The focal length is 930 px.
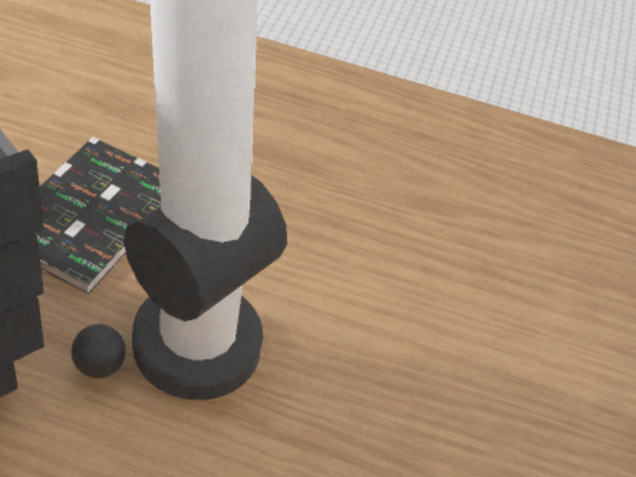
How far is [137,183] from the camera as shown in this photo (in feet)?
3.754

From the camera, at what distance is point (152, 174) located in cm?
115.8

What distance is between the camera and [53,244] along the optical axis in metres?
1.057

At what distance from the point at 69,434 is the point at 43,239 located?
253 millimetres

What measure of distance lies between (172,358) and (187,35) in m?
0.391

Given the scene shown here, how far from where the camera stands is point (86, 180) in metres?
1.135

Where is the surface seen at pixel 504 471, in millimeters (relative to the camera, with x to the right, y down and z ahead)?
(191, 240, 968)

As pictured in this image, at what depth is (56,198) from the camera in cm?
110.6

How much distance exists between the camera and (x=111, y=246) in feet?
3.506

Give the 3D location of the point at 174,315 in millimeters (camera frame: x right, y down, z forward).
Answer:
(-137, 73, 878)

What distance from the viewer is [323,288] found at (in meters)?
1.097

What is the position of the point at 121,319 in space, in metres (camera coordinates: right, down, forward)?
(-0.220, 0.091, 1.022)

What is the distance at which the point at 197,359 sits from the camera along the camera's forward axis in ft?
3.147

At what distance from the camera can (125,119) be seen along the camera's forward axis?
1.245 meters
